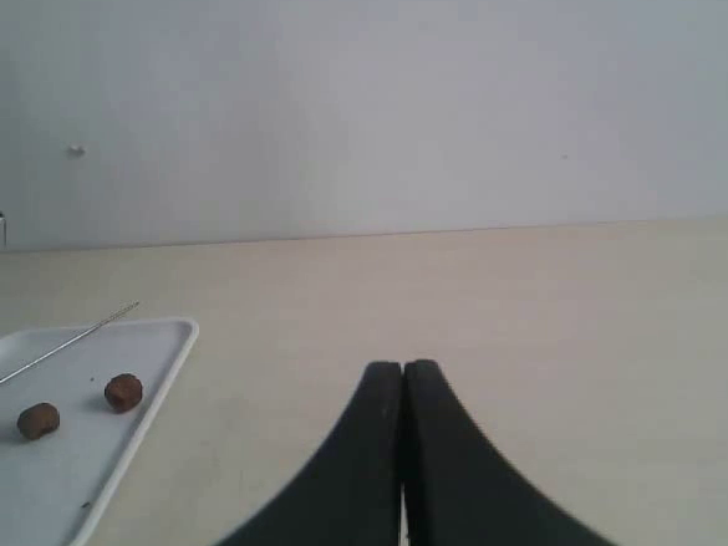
Q: need to line up on the tray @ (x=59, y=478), how much each way
Use centimeters. Reply in plain English.
A: 21.4 cm left and 21.0 cm down to line up with the tray.
Q: how much further does the gripper need to advance to be level with the tray
Use centimeters. Tell me briefly.
A: I'd say 21.7 cm.
